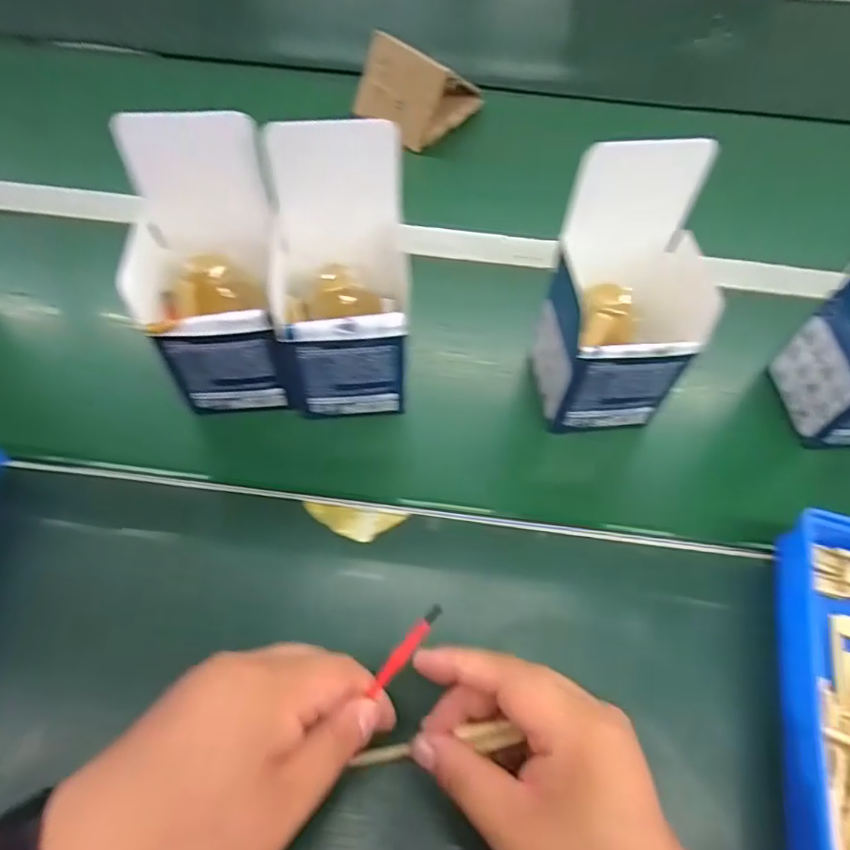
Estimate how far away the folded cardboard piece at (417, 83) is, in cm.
61.9
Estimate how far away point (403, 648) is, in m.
0.256
